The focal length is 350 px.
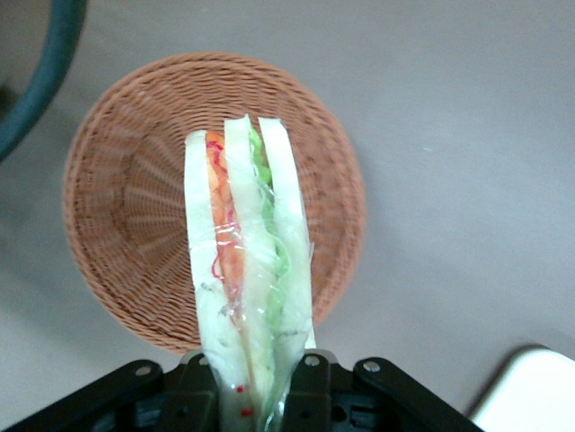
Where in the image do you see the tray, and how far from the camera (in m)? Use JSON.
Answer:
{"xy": [531, 391], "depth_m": 0.372}

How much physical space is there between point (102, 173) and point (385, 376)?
1.134 feet

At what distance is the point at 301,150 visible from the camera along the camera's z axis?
348mm

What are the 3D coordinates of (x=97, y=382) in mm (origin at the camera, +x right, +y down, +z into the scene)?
(-58, 49, 104)

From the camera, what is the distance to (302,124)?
322mm

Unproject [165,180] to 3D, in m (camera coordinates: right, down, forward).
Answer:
(-0.131, -0.042, 0.367)

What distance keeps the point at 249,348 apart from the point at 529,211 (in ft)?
1.148

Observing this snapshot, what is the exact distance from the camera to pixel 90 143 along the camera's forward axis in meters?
0.332

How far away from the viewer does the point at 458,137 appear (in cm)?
34.3

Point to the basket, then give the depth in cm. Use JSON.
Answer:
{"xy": [117, 208], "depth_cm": 37.4}

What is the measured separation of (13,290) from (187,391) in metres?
0.454

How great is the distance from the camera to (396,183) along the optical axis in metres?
0.356

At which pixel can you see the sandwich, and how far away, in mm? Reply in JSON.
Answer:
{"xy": [247, 269], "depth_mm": 120}

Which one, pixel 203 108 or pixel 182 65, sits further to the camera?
pixel 203 108

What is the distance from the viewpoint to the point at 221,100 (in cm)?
34.7

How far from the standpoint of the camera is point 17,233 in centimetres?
41.1

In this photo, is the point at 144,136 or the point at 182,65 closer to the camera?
the point at 182,65

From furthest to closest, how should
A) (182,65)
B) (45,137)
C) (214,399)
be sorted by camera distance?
(45,137), (182,65), (214,399)

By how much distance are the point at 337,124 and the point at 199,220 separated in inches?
8.12

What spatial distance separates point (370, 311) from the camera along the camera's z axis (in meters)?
0.381
